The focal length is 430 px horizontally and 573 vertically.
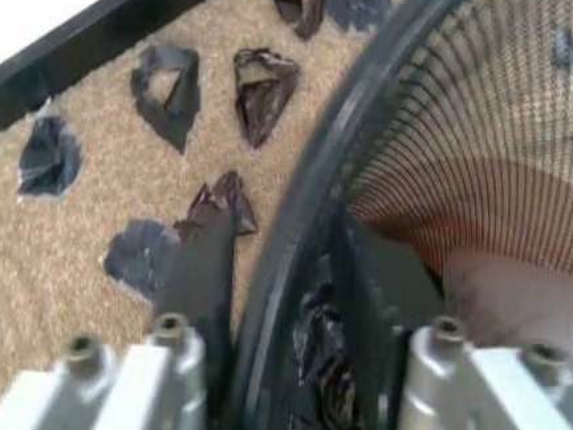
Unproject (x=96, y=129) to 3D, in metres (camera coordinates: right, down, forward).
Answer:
(-0.164, -0.055, 0.360)

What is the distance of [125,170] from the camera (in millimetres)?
357

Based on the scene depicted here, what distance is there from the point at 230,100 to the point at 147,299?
0.145 meters

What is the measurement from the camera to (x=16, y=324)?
12.99 inches

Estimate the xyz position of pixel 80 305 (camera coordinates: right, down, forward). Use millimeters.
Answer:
(-168, 56, 337)

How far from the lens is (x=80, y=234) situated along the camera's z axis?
0.346 meters

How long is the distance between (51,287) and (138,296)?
73 mm

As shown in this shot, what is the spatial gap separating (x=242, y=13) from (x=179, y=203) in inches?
5.45

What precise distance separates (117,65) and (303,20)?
0.166 meters

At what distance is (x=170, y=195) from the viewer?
14.06 inches

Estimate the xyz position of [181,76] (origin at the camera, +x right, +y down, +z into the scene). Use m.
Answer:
(-0.092, -0.090, 0.372)

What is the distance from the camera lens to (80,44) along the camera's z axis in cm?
33.5

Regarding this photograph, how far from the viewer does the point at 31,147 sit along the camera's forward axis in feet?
1.152

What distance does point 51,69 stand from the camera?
1.094 feet

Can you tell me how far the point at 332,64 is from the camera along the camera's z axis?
1.263ft

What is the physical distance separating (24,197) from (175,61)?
0.155 metres

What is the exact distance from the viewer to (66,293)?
13.28 inches
